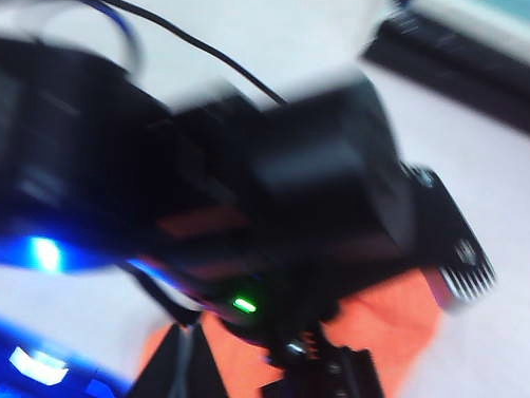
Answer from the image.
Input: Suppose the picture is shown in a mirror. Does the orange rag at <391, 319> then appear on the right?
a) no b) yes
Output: a)
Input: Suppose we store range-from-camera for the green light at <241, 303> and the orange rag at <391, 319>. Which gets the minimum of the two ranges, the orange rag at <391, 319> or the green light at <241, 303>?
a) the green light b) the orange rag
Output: a)
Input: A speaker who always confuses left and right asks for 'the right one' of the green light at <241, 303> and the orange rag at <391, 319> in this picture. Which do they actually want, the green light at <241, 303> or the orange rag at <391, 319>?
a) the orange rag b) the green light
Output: b)
